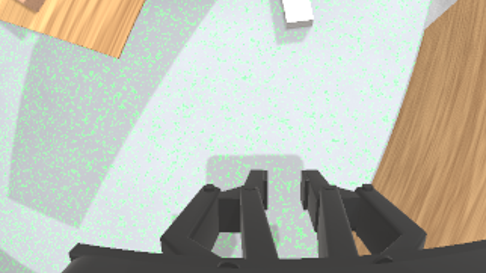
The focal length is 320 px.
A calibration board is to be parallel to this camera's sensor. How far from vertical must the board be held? Roughly 83°
